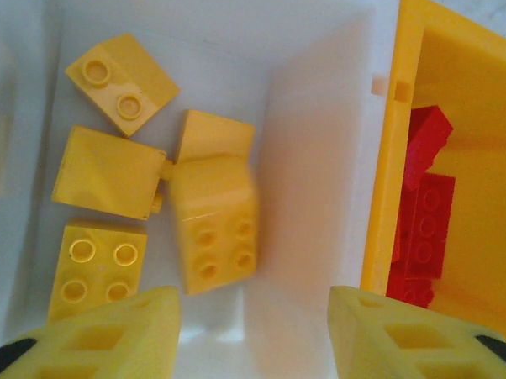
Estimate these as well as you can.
**I need the image direction: is the yellow brick located at (109, 173) up or down from the white translucent plastic bin located at (285, 55) in this shot? Format: JSON**
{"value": "down"}

**To reach the white translucent plastic bin located at (285, 55), which way would the yellow lego located at (117, 74) need to slide across the image, right or left? Format: JSON**
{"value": "right"}

**To decrease the distance from the yellow lego located at (117, 74), which vertical direction in the image should the gripper take? Format: JSON**
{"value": "up"}

**In the frame, is the white translucent plastic bin located at (285, 55) to the right or to the left of the yellow brick located at (109, 173)? Format: JSON**
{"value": "right"}

